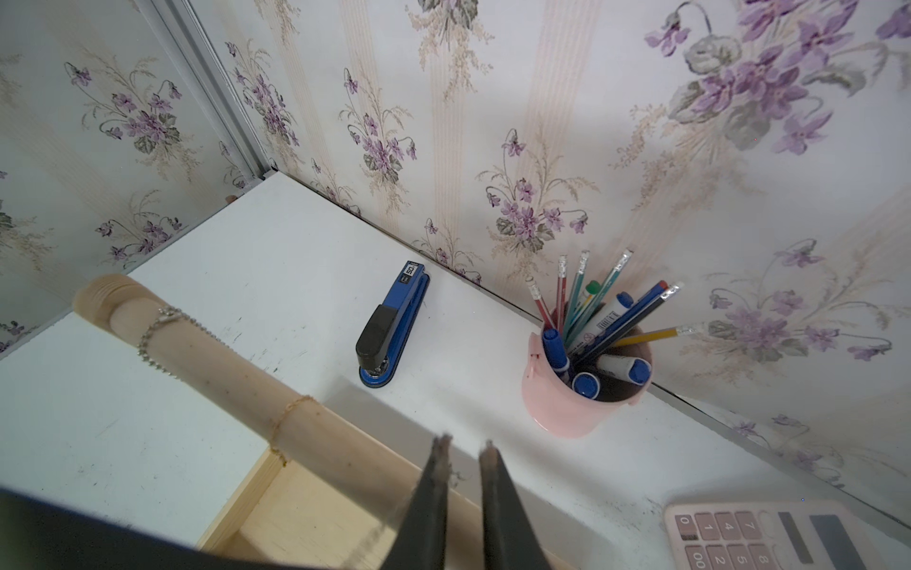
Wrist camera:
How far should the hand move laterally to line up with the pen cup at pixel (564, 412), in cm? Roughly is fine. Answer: right: 9 cm
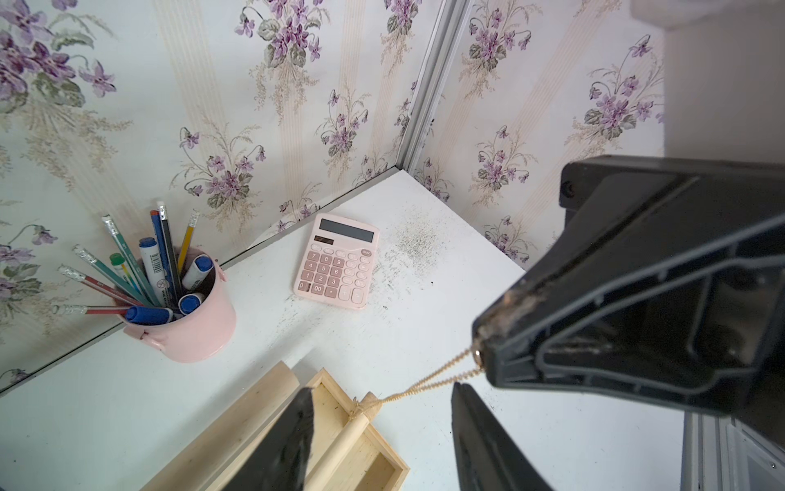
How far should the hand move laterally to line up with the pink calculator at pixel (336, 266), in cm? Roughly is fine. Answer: left: 9 cm
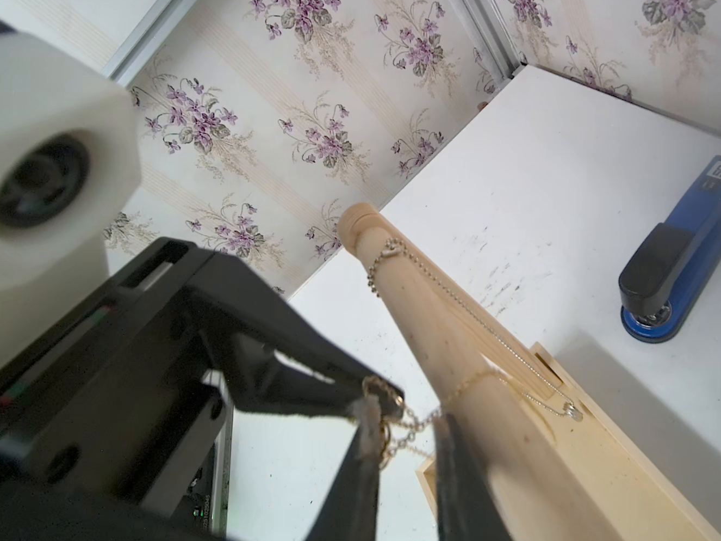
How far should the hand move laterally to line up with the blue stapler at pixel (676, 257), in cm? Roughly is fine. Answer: right: 20 cm
